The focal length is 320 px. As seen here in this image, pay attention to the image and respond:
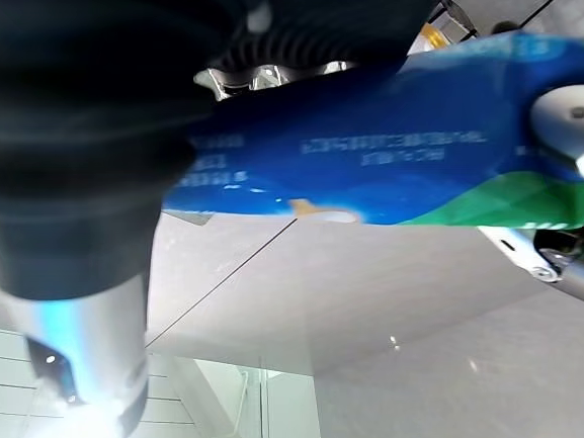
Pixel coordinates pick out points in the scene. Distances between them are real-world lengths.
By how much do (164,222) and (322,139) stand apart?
0.761m

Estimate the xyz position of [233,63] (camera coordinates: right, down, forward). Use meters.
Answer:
(-0.016, -0.042, 0.087)

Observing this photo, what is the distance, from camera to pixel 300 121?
102 millimetres

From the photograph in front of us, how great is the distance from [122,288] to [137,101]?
0.129 ft

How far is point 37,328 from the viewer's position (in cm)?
5.9

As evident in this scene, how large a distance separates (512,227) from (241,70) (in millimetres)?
98

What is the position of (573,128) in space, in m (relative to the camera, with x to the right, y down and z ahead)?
(0.074, -0.024, 0.090)

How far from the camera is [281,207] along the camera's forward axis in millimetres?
119

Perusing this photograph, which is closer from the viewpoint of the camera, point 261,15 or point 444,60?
point 261,15

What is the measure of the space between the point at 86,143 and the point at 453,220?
0.103 meters

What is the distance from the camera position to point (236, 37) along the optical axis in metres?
0.075

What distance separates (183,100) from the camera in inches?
2.38

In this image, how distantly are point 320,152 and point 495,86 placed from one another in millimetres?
55

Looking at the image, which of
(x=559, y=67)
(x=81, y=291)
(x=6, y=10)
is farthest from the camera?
(x=559, y=67)

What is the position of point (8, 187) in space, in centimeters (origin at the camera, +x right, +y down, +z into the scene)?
(-4.6, -0.5, 4.8)

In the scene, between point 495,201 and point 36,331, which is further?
point 495,201

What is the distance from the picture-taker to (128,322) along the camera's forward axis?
71 millimetres

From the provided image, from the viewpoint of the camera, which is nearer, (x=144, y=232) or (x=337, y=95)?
(x=144, y=232)

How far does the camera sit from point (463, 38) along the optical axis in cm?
46.1

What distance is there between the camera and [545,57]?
97mm

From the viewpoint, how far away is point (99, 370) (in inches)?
2.73

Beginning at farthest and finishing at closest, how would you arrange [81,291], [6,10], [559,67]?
[559,67], [81,291], [6,10]

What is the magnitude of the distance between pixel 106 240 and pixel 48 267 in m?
0.011
